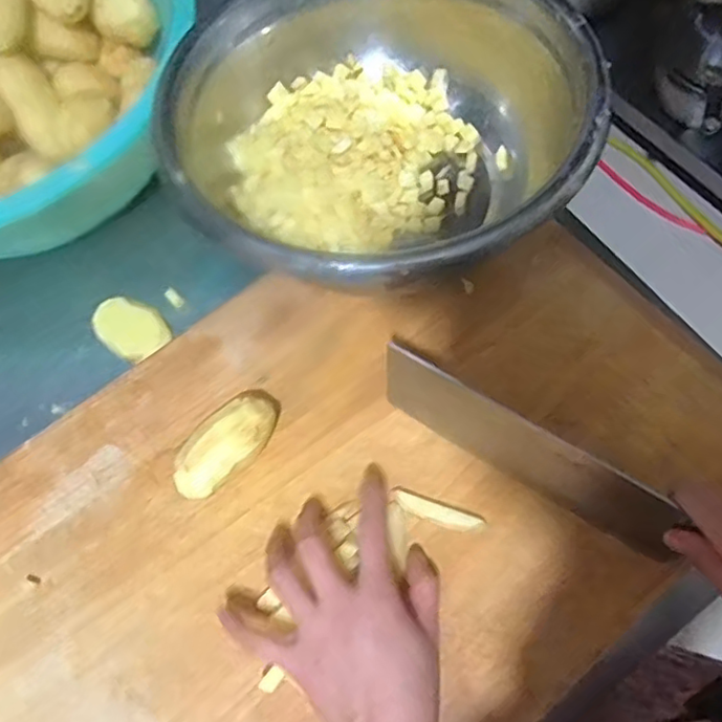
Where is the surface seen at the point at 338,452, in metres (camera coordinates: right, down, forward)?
(-0.016, 0.069, 0.483)

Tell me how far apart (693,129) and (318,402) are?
4.002 feet

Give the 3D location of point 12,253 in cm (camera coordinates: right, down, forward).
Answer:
(-31.5, -9.7, 59.4)

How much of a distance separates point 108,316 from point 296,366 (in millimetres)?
179

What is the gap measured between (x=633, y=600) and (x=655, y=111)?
1286 millimetres

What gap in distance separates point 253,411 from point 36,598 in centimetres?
19.7

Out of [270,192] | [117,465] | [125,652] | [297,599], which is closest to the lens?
[297,599]

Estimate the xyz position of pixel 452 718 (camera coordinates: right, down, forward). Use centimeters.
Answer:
(5.8, 22.6, 39.9)

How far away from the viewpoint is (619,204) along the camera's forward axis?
150.3 centimetres

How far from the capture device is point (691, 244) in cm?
144.8

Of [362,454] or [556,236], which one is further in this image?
[556,236]

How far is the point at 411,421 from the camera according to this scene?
48.4 centimetres

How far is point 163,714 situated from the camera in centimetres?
41.9

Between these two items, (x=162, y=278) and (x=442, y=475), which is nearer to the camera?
(x=442, y=475)

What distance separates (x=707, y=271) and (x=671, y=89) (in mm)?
422

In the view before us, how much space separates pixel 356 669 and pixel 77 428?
0.286 metres

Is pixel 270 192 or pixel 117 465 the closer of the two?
pixel 117 465

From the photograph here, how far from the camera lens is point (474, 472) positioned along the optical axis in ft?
1.533

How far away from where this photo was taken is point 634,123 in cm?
141.3

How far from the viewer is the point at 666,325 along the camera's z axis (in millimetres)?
496

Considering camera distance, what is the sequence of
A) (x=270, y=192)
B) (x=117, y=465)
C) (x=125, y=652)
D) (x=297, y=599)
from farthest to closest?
(x=270, y=192) > (x=117, y=465) > (x=125, y=652) > (x=297, y=599)

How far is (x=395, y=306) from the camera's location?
0.518 metres

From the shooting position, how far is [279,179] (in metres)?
0.547
